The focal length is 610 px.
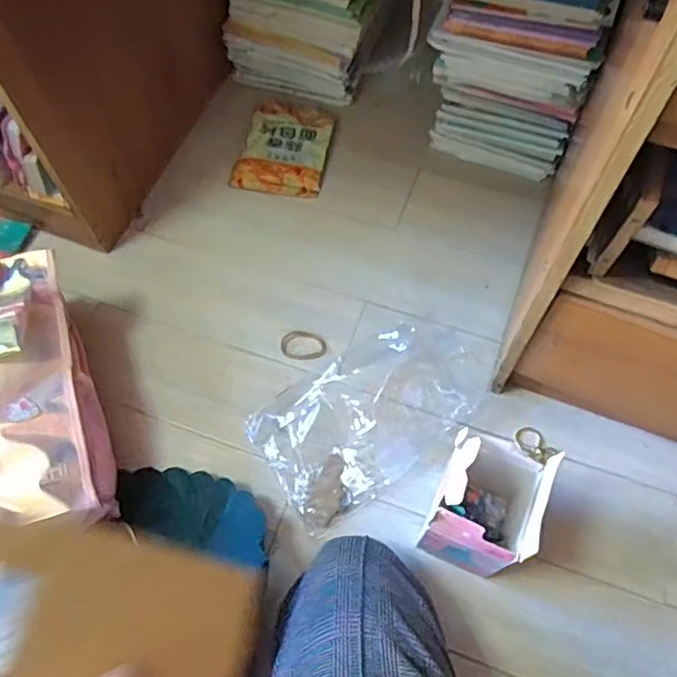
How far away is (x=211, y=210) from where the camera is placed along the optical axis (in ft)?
3.157

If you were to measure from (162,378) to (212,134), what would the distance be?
433 mm

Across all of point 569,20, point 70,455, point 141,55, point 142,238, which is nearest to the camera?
point 70,455

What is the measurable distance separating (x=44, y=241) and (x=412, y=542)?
0.695 metres

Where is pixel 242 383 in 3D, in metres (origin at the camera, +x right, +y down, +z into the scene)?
(-0.130, 0.061, 0.833)

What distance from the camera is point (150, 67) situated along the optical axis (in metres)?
0.876

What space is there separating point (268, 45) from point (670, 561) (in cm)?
93.4

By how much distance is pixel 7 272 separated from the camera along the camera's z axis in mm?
733

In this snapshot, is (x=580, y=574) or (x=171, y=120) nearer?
(x=580, y=574)

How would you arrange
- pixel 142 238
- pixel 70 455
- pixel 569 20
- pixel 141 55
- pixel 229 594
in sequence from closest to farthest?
pixel 229 594, pixel 70 455, pixel 569 20, pixel 141 55, pixel 142 238

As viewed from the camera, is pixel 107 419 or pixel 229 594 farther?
pixel 107 419

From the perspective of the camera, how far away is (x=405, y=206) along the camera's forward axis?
945mm

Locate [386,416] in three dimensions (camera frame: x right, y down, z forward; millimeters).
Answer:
(60, 99, 781)

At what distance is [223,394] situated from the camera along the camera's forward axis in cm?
82.5

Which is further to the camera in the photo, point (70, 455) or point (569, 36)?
point (569, 36)

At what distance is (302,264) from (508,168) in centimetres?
36.4

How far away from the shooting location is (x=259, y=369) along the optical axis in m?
0.843

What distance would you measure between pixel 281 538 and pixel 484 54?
0.670 metres

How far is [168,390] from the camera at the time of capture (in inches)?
32.34

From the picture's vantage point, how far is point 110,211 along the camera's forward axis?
89.9 cm

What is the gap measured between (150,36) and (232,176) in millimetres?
226

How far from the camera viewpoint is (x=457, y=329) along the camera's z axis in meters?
0.865

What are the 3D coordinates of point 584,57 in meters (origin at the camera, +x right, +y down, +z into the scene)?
(0.306, -0.350, 0.765)
